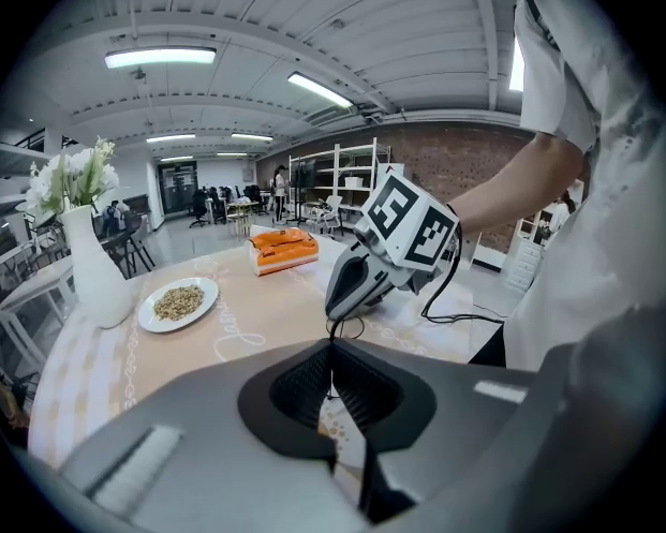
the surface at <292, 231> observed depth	36.9cm
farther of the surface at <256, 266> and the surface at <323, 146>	The surface at <323, 146>
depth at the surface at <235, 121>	284.7cm
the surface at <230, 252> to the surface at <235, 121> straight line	493.9cm
